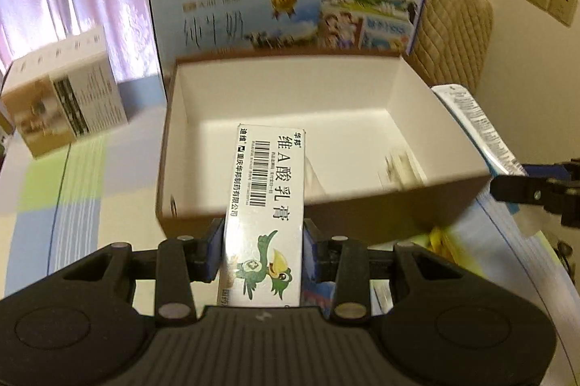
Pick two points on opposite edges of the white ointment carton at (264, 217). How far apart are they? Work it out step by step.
Actual span ≈ 3.6 cm
Opposite edges: (226, 214), (303, 220)
Span in pixels = √((303 − 226)² + (220 − 214)²) = 77 px
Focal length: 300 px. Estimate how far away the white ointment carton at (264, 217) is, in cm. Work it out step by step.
Depth = focal length × actual span / span in pixels = 300 × 3.6 / 77 = 14.0 cm
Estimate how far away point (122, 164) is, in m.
0.397
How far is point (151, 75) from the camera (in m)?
0.554
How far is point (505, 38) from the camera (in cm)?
65.1
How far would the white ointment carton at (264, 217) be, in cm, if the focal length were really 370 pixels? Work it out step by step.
Depth = focal length × actual span / span in pixels = 370 × 3.6 / 77 = 17.3 cm
